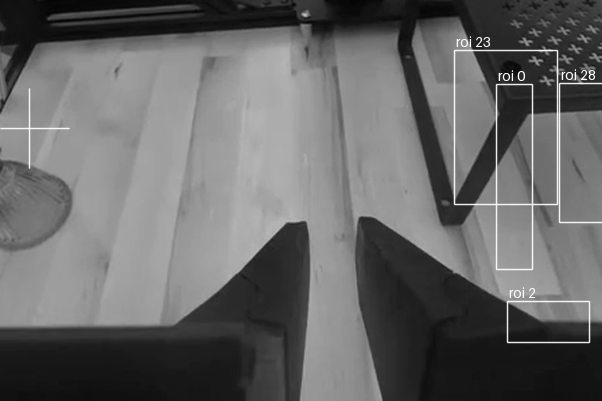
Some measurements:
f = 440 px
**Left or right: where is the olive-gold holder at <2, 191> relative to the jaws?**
left

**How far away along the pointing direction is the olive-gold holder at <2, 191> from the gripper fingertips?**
about 188 millimeters

